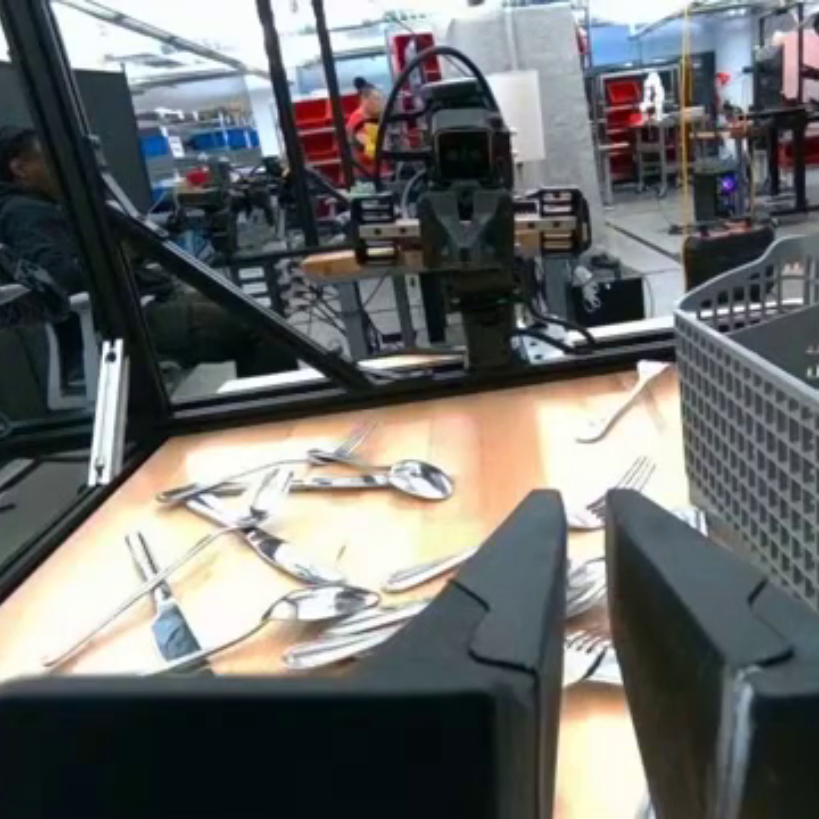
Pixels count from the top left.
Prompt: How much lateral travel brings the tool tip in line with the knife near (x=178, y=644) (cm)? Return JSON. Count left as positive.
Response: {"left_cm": 18.7}

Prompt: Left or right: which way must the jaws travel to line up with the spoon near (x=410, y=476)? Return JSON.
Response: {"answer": "left"}

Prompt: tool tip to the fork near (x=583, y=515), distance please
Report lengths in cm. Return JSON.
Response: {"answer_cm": 35.6}

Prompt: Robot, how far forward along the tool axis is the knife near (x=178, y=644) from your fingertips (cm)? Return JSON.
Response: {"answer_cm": 22.1}

